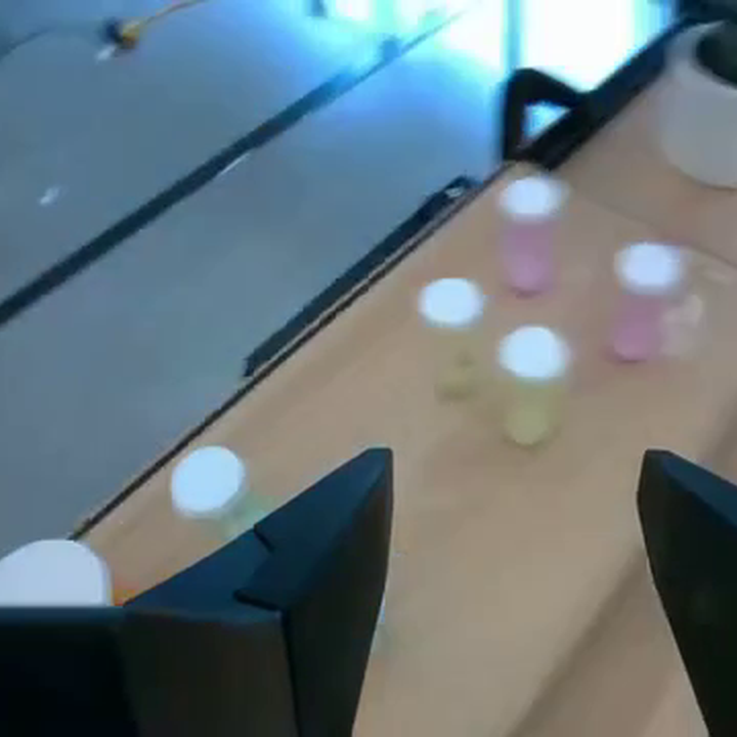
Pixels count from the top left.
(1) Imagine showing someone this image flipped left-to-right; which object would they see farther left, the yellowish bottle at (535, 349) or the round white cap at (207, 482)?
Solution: The yellowish bottle.
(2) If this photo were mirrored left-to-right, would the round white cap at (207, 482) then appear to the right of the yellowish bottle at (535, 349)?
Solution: Yes.
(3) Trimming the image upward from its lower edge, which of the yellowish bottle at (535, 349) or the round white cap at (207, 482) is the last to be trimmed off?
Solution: The yellowish bottle.
